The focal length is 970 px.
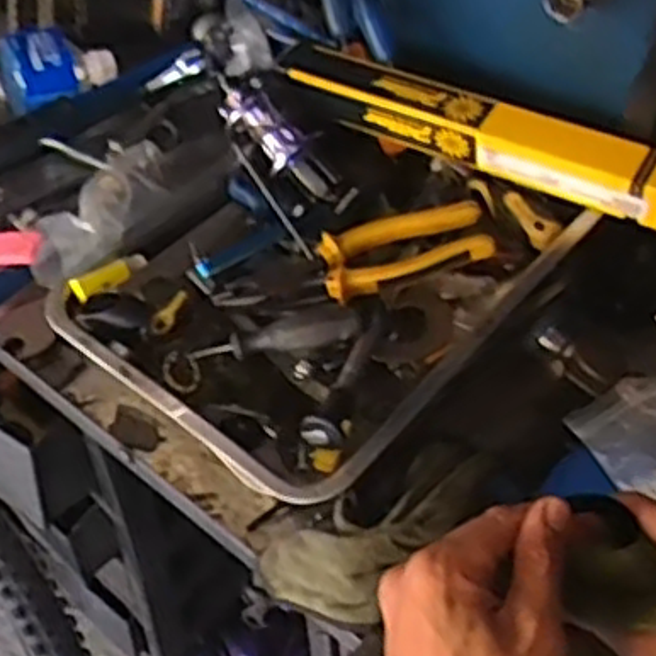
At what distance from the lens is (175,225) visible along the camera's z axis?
79.5 cm

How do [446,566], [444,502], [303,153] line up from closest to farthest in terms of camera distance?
[446,566]
[444,502]
[303,153]

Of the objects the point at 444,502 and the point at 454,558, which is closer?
the point at 454,558

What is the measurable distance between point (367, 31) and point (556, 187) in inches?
8.42

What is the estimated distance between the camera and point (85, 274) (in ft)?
2.49

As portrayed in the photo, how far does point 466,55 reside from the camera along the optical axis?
33.16 inches

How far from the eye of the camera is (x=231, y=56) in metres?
0.95

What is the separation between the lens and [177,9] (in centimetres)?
99.9

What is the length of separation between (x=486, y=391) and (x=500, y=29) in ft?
0.97

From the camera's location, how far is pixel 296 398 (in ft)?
2.30

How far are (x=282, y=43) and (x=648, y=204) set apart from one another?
15.63 inches

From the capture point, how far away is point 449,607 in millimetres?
397

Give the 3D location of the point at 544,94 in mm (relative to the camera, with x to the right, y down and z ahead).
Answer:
(180, -194, 808)

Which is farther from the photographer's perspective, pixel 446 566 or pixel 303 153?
pixel 303 153

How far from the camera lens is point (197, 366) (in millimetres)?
717

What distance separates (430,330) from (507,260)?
0.11 meters

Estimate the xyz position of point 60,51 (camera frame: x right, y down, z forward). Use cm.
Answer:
(-24.8, -25.5, 90.1)

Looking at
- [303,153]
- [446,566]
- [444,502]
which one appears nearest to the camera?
[446,566]

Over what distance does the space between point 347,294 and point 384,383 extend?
7.2 centimetres

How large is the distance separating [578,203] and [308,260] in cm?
21.5

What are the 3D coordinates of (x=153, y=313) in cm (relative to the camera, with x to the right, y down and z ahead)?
(-13.2, -1.1, 73.6)

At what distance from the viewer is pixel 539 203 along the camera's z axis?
2.545ft
